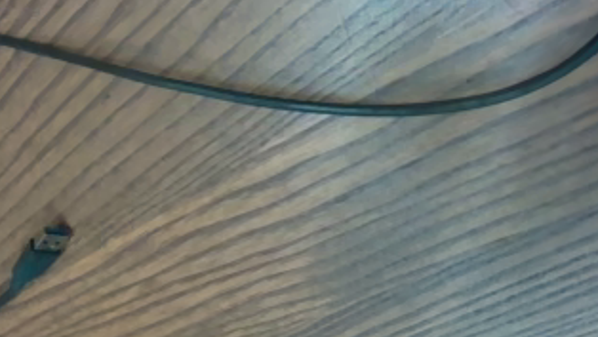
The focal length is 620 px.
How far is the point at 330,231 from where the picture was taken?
0.243 meters

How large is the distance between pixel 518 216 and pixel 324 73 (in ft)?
0.278

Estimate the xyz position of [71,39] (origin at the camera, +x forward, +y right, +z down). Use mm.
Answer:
(259, -95, -54)

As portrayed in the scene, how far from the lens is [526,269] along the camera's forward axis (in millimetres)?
221

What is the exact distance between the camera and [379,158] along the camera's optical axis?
0.228m

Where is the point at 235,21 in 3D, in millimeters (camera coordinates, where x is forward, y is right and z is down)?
(233, -24, -54)

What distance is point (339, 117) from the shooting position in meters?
0.229

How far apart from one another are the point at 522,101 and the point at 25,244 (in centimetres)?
23.9

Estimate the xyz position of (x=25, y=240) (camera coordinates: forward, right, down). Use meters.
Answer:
(0.302, -0.137, 0.036)

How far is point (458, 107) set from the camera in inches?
8.42

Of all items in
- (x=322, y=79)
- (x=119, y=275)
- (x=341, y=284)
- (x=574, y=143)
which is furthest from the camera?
(x=119, y=275)

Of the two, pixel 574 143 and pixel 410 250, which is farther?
pixel 410 250

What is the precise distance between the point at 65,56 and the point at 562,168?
0.651 ft

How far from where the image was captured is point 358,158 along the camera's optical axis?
9.09 inches

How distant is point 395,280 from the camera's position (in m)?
0.240

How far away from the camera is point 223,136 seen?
248 millimetres

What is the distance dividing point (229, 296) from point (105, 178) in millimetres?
76

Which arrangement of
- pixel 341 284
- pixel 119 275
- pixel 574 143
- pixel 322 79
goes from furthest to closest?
1. pixel 119 275
2. pixel 341 284
3. pixel 322 79
4. pixel 574 143

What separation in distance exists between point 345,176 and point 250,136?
4.1 centimetres

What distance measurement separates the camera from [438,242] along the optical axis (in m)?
0.229

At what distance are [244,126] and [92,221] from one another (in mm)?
95

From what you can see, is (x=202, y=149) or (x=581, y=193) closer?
(x=581, y=193)
